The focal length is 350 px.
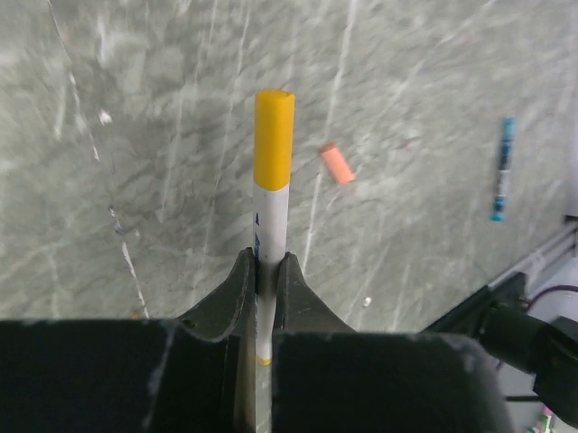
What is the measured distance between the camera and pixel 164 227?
19.9 centimetres

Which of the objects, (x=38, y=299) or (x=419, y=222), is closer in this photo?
(x=38, y=299)

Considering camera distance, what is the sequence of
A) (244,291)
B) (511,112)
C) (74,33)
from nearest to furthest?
(244,291)
(74,33)
(511,112)

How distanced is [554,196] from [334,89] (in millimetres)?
442

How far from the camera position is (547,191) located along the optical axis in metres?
0.49

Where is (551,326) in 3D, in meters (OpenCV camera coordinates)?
(0.277, 0.113, 0.368)

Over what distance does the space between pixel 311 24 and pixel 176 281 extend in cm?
18.2

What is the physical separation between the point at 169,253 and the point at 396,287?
0.22 metres

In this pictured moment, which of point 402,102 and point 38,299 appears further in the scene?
point 402,102

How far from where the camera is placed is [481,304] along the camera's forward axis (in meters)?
0.42

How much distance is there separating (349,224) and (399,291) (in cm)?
10.3

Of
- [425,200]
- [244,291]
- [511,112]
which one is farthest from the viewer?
[511,112]

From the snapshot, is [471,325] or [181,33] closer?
[181,33]

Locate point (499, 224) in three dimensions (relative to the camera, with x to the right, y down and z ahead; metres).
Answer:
(0.257, 0.007, 0.425)

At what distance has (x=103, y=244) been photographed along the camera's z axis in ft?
0.60

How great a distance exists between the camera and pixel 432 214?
1.118 ft

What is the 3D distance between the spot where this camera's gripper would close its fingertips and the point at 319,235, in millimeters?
119

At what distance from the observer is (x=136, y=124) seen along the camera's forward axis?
0.18 meters

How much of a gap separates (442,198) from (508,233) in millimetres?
166

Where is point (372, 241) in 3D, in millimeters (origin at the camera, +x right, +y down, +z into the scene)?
(72, 19, 299)

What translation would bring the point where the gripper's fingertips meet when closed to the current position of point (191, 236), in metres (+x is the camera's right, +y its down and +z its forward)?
(-0.051, -0.007, 0.059)

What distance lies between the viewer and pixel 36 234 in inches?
6.50

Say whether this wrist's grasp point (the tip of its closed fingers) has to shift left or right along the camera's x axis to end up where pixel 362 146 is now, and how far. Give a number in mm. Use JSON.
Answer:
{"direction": "right", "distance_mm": 63}

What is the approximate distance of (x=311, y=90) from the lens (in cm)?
23.5

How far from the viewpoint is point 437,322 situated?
38.8 centimetres

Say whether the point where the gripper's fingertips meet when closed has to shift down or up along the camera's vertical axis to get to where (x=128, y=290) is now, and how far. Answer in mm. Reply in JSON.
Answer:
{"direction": "down", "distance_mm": 22}

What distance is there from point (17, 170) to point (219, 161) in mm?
97
